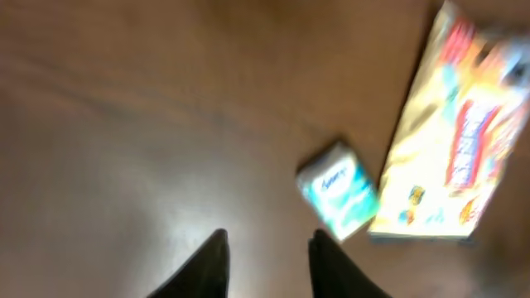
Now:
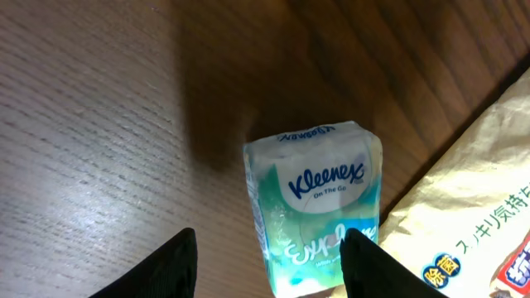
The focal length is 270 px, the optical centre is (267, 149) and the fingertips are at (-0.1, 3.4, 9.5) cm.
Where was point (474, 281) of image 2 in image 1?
[436, 193]
